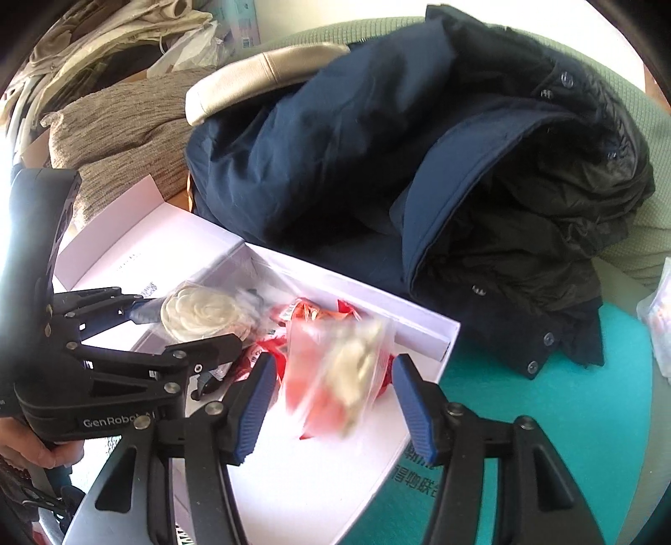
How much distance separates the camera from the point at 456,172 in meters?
0.12

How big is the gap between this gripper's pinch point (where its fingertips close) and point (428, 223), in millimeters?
91

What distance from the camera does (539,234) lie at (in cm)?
15.5

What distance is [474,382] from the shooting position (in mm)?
186

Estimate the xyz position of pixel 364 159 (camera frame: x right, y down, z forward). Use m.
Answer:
(0.022, -0.092, 0.166)

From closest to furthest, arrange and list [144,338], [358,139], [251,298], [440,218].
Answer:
[440,218], [358,139], [144,338], [251,298]

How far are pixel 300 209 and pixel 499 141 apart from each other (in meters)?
0.15

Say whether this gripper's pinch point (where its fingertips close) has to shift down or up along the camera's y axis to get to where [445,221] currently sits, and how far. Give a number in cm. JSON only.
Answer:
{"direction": "up", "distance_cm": 7.3}

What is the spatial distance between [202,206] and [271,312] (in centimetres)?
16.4

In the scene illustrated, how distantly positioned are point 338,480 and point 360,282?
0.503 feet

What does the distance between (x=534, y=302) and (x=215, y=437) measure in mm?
237

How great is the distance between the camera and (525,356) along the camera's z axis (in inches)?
6.90

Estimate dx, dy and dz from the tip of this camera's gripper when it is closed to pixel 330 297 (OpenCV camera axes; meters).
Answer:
(-0.004, -0.029, 0.103)

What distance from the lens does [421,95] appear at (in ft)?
0.41

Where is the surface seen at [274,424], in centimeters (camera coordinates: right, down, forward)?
(-4.8, 10.9, 18.5)

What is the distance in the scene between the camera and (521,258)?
168 millimetres

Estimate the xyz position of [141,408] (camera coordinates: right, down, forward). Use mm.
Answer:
(-84, 52, 80)

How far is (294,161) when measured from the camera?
0.16m

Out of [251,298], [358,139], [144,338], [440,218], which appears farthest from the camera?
[251,298]

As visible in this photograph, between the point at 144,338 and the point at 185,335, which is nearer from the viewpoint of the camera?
the point at 185,335

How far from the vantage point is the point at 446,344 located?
181mm

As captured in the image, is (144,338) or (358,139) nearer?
(358,139)

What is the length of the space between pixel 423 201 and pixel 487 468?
0.20 metres

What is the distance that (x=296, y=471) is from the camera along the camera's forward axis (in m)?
0.16

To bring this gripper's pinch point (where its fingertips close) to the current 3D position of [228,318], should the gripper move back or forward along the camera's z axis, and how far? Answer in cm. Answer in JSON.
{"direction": "forward", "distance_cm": 4.7}

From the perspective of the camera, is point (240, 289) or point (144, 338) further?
point (240, 289)

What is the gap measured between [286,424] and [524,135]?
256 mm
